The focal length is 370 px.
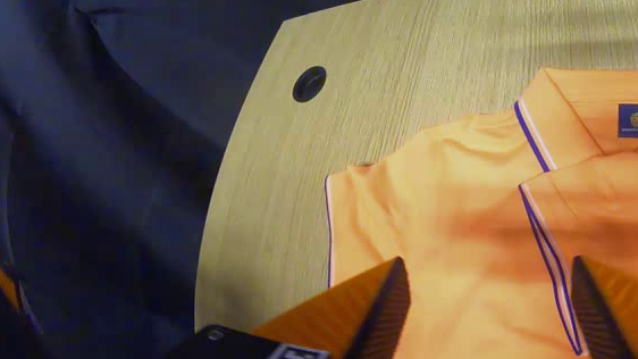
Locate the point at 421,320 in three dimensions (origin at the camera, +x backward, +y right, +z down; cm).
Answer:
(-26.7, 6.9, 13.0)

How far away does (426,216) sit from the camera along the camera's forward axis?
292 mm

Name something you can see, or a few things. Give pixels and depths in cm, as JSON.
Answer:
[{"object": "shirt", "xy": [479, 333], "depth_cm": 23.1}]

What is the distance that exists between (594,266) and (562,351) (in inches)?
5.17

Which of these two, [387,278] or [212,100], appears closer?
[387,278]

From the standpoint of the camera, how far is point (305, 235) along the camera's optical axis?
0.382 meters

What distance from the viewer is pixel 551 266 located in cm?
21.0

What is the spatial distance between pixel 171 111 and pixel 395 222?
0.477 meters

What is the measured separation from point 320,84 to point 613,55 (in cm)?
33.7

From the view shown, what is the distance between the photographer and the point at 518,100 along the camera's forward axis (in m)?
0.259

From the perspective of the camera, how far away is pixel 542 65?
0.851ft

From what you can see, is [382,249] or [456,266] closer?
[456,266]

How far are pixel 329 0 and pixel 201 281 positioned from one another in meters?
0.494

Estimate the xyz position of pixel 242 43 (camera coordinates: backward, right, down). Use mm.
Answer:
(-596, -152, -249)

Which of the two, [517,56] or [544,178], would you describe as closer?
[544,178]

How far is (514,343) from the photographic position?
0.210m

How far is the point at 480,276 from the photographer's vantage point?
24.4 cm

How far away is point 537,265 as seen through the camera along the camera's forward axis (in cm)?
21.7
